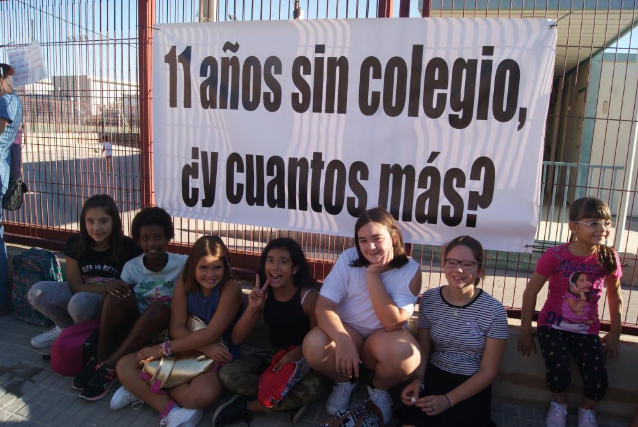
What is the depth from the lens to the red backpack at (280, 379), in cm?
260.0
